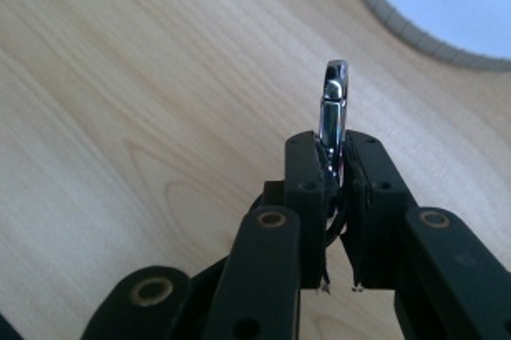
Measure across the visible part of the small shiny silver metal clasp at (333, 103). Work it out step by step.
Real span ~ 2.9 cm
Edges: (330, 169), (336, 60)
Span in pixels = sqrt((336 - 330)**2 + (169 - 60)**2) = 109 px
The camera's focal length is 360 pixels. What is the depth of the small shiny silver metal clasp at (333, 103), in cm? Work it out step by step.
Distance = focal length * real span / span in pixels = 360 * 2.9 / 109 = 9.6 cm
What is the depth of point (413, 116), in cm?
18.8
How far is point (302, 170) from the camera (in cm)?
8.5
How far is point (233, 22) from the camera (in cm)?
19.5
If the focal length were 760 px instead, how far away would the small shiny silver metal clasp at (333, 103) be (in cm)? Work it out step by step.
Distance = focal length * real span / span in pixels = 760 * 2.9 / 109 = 20.2 cm
